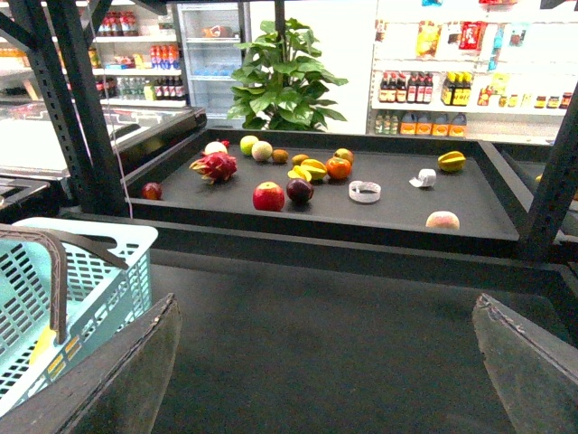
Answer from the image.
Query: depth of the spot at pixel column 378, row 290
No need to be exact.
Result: 761 mm
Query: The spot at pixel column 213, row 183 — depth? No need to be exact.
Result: 1274 mm
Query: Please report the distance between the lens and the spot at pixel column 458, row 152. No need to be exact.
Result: 1329 mm
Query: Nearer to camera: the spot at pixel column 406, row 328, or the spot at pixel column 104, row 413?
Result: the spot at pixel column 104, row 413
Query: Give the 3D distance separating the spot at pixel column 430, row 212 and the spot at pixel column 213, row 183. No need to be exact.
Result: 725 mm
